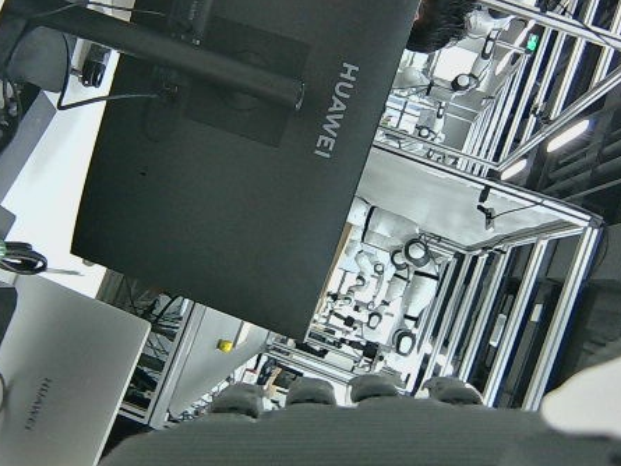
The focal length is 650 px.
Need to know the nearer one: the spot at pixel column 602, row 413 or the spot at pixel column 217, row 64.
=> The spot at pixel column 602, row 413
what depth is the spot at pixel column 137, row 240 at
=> 78.2 cm
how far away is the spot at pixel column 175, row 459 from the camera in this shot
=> 10.5 cm
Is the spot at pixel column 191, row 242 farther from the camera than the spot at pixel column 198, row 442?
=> Yes
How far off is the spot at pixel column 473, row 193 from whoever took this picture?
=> 237.5 cm
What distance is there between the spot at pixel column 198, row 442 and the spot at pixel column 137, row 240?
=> 70.0 cm
